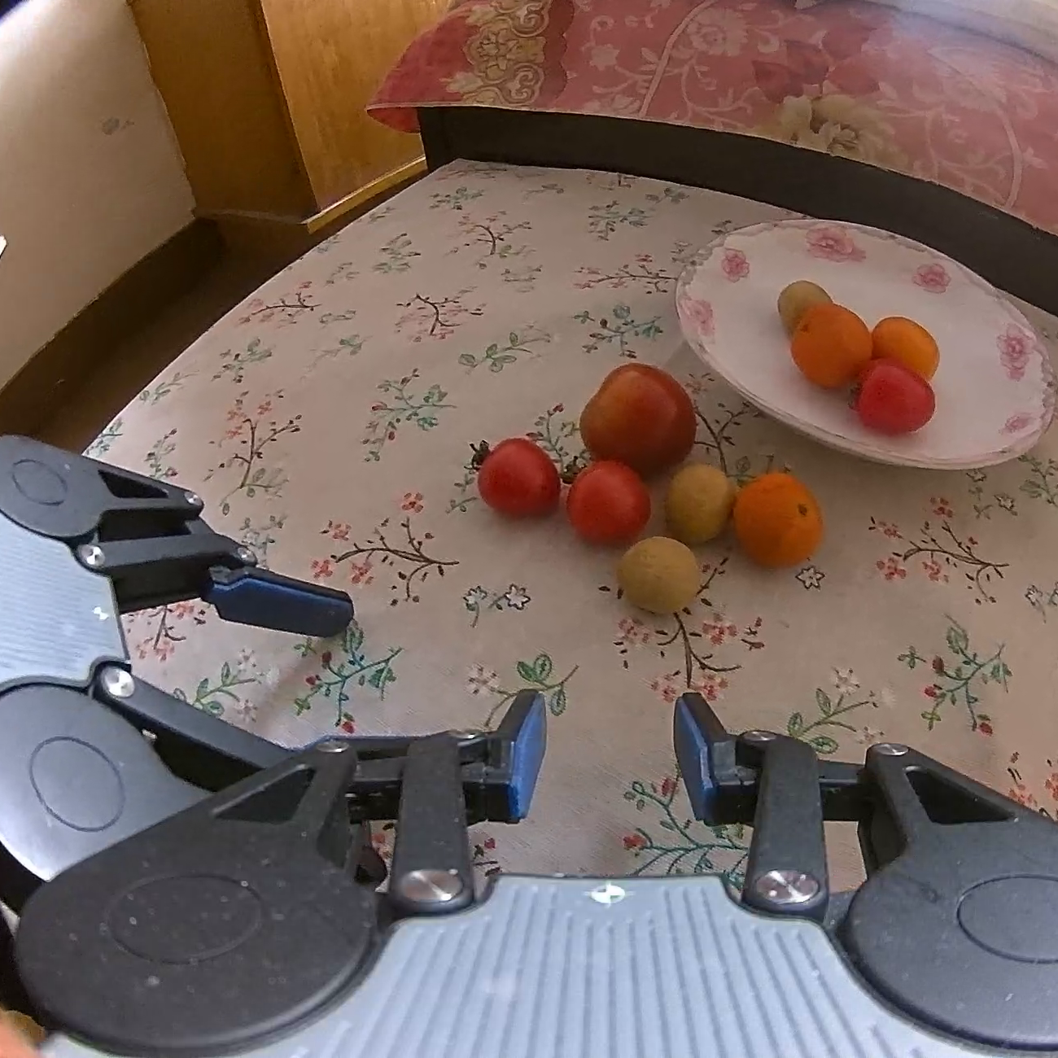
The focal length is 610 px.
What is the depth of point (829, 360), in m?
0.233
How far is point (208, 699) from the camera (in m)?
0.194
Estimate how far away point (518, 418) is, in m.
0.261
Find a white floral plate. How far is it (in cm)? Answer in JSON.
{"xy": [731, 325], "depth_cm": 26.8}
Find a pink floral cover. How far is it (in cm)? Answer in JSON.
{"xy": [927, 107], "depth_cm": 24.6}
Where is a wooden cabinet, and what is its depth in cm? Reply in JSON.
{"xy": [275, 98], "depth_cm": 53.3}
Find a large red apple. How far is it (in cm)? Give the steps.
Position in the image: (639, 417)
Endpoints: (590, 399), (694, 440)
Span in pixels = √((694 − 590)² + (440 − 399)²) = 112 px
Physical span ≈ 4.2 cm
Distance = focal length × physical span ÷ span in pixels = 610 × 4.2 ÷ 112 = 22.9 cm
